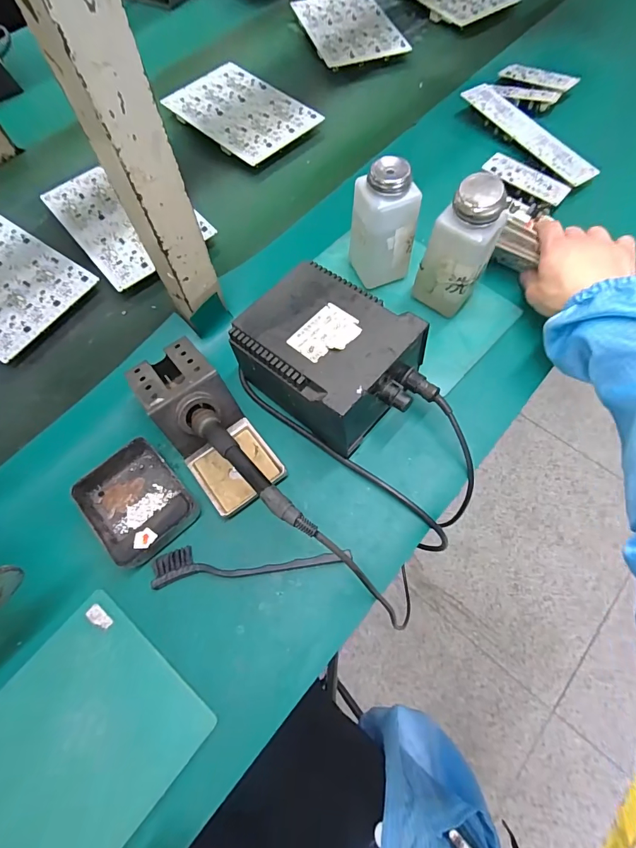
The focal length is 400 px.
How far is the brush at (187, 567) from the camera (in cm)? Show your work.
Edges: (150, 583), (336, 557)
Actual span across the view ≈ 16.0 cm
Span in pixels = √((336 - 150)² + (583 - 557)²) = 188 px
Distance = focal length · actual span / span in pixels = 400 · 16.0 / 188 = 34.0 cm
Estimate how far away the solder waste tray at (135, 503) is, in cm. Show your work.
Edges: (102, 462), (166, 546)
Actual span across the view ≈ 9.3 cm
Span in pixels = √((166 - 102)² + (546 - 462)²) = 106 px
Distance = focal length · actual span / span in pixels = 400 · 9.3 / 106 = 35.1 cm
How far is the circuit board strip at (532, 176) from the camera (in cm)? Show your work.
Edges: (487, 160), (565, 198)
Actual span across the view ≈ 10.8 cm
Span in pixels = √((565 - 487)² + (198 - 160)²) = 87 px
Distance = focal length · actual span / span in pixels = 400 · 10.8 / 87 = 49.7 cm
